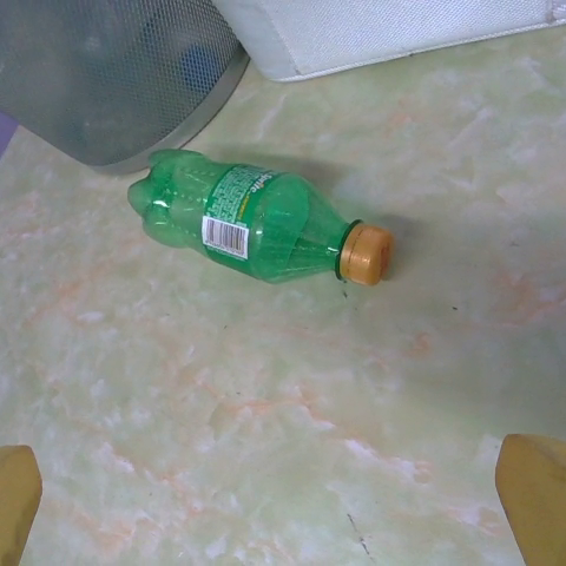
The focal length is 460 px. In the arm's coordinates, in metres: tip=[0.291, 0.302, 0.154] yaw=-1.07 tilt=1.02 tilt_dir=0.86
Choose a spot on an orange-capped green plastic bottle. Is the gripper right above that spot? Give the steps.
Orange-capped green plastic bottle: pixel (258, 221)
Going straight down, the gripper lands at: (427, 495)
Gap right in the image ≈ -0.047 m
Gap up in the image ≈ 0.126 m
Image right, in the arm's axes = (cos(yaw), sin(yaw)) = (cos(-1.07), sin(-1.07)) = (0.480, -0.877)
Image up, in the arm's axes = (-sin(yaw), cos(yaw)) = (0.877, 0.480)
Move = gap right × image right + gap up × image up = -0.047 × (0.480, -0.877) + 0.126 × (0.877, 0.480) = (0.088, 0.102) m
Goal = tip + move = (0.291, 0.302) + (0.088, 0.102) = (0.379, 0.404) m
Distance to move = √(0.088² + 0.102²) = 0.135 m
Lined up (within 0.02 m)? 0.135 ≥ 0.02, so no
